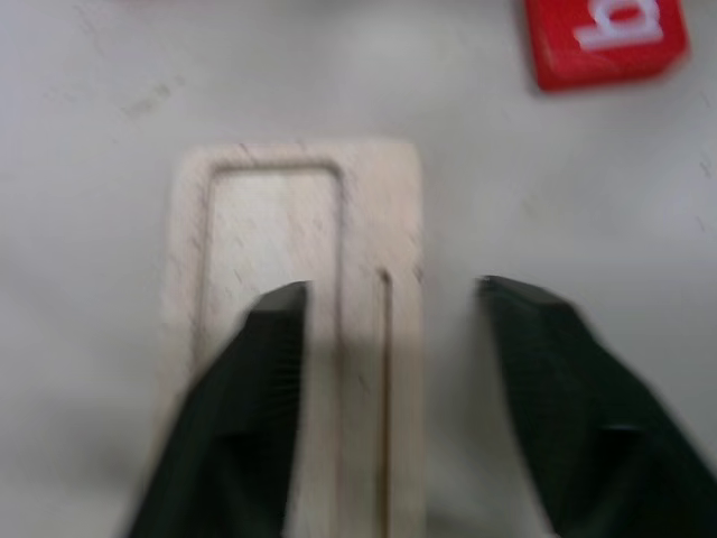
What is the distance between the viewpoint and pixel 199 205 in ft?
0.346

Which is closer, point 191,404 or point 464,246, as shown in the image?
point 191,404

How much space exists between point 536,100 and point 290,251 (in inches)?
2.66

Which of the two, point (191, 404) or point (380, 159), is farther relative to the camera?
point (380, 159)

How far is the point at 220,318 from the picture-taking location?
0.333ft

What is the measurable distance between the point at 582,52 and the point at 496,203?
39 millimetres

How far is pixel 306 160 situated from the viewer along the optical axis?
0.344 feet

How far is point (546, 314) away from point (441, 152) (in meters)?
0.044

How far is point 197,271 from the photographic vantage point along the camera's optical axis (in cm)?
10.3

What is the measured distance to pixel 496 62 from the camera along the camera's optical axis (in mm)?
105

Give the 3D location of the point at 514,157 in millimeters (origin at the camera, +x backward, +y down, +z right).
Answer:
(-102, -26, 36)

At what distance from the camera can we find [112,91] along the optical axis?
113 mm

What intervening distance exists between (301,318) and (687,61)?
0.348ft

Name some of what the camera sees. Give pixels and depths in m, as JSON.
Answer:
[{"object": "tray", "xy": [298, 224], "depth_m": 0.103}]

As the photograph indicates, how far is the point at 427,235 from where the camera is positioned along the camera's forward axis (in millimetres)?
100

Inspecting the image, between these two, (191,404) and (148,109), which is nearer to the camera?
(191,404)

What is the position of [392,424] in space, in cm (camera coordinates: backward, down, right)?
(-9.1, 3.2, 0.7)

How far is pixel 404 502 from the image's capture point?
3.47 inches
